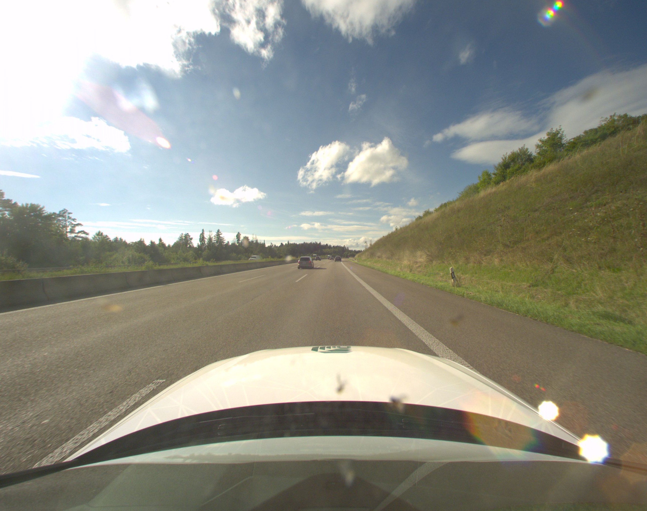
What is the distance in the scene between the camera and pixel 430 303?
763 cm

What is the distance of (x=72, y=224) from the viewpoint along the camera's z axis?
239 ft

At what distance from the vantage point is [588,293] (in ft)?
23.8

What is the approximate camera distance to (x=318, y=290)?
1066cm

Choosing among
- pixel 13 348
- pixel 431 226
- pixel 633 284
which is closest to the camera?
pixel 13 348

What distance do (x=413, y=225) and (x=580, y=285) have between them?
52026mm

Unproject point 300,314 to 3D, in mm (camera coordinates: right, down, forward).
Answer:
(-734, 1582, 6402)

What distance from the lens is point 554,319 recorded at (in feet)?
17.3

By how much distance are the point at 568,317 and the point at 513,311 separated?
1.13m

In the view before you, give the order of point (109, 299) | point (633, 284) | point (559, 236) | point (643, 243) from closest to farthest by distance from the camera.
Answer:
point (633, 284) → point (643, 243) → point (109, 299) → point (559, 236)

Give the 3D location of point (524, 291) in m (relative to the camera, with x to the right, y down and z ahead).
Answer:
(7.32, 1.39, 9.04)

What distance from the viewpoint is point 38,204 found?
5010 centimetres

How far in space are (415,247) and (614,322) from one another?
22.0m

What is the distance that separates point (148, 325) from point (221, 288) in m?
6.67

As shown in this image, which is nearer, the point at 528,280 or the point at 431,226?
the point at 528,280

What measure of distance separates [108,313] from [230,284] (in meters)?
7.25

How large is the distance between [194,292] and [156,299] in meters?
1.67

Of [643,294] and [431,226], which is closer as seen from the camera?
[643,294]

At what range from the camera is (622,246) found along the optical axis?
7953 millimetres

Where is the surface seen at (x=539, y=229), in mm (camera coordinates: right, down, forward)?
(11227, -1296, 12872)

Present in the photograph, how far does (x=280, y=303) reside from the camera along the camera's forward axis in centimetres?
803

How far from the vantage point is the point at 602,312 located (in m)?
5.57

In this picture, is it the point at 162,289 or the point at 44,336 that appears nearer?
the point at 44,336
